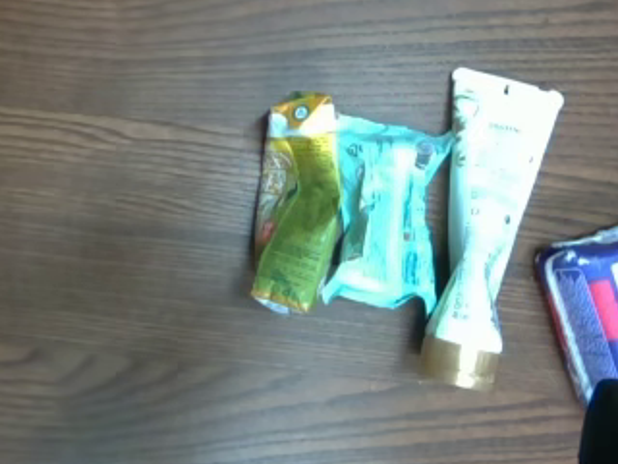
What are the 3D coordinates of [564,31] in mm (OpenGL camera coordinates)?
(182, 144, -462)

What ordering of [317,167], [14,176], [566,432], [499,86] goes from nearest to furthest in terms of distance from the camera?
[566,432] → [317,167] → [14,176] → [499,86]

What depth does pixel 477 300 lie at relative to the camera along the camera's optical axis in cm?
39.7

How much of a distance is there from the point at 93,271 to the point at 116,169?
7.2 centimetres

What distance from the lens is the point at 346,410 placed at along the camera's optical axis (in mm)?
446

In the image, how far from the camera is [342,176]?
1.362 feet

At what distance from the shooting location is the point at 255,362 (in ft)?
1.432

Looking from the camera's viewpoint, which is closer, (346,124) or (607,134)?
(346,124)

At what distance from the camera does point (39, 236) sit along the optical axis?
0.415 meters

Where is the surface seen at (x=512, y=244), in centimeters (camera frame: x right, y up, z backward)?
(14.1, -0.8, -45.9)

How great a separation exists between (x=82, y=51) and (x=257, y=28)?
12.4cm

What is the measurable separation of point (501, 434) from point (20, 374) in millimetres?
335

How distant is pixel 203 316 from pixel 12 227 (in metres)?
0.145

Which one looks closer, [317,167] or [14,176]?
[317,167]

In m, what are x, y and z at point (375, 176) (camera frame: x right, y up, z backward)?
(0.042, 0.036, -0.410)

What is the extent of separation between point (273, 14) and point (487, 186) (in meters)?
0.187

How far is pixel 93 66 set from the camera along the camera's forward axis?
1.370 feet

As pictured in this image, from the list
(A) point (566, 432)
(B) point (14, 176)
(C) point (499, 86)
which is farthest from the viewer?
(C) point (499, 86)

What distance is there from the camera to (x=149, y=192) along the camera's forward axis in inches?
16.71

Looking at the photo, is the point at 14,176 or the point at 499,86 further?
the point at 499,86

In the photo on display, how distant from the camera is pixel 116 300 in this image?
1.387 ft

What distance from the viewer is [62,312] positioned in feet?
1.371

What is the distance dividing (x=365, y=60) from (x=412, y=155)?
83 millimetres
